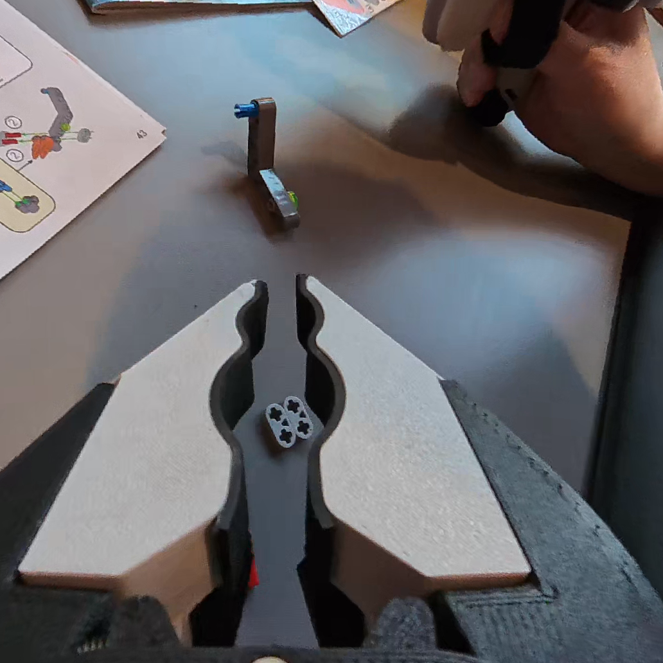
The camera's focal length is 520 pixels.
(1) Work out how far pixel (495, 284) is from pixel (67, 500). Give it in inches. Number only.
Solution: 9.2
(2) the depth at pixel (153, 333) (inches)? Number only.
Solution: 6.5
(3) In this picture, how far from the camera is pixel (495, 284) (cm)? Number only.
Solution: 26.7
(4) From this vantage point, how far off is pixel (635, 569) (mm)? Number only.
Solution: 68
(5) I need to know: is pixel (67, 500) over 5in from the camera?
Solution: no
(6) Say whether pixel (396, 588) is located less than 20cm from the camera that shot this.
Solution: yes
